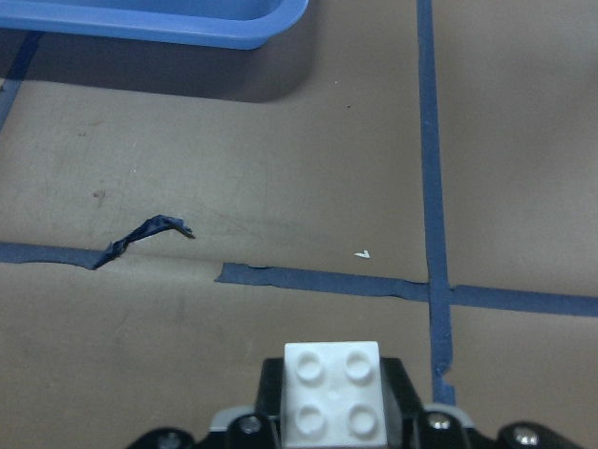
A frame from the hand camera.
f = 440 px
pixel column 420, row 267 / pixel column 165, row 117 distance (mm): 159
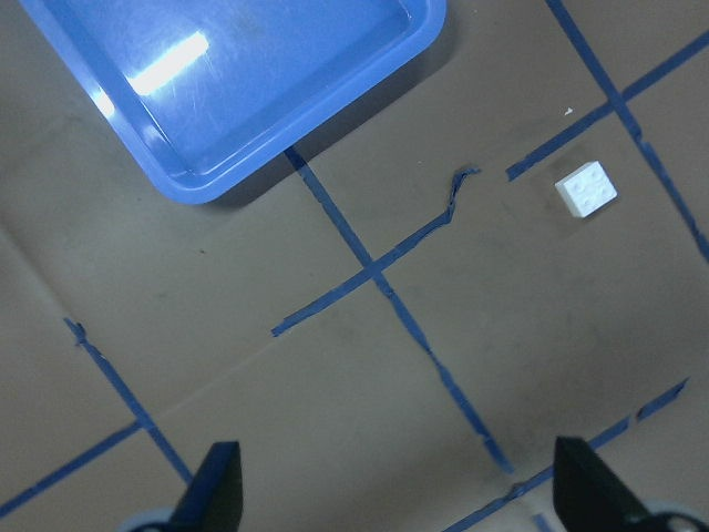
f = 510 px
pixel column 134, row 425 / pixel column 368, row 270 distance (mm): 244
